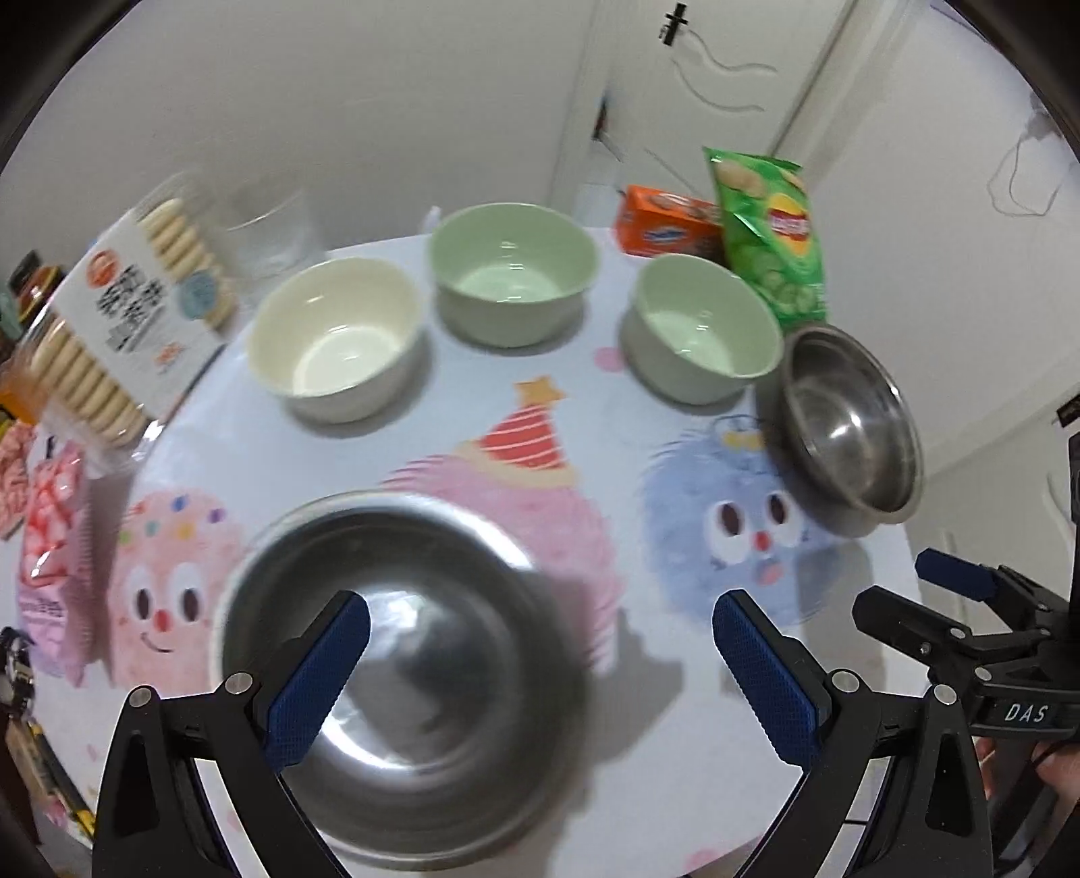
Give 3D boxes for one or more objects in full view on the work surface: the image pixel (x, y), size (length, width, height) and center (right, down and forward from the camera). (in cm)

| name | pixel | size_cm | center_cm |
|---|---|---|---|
| cream bowl | [337, 341] | [11.4, 11.2, 5.9] | [-13.0, -6.2, 24.3] |

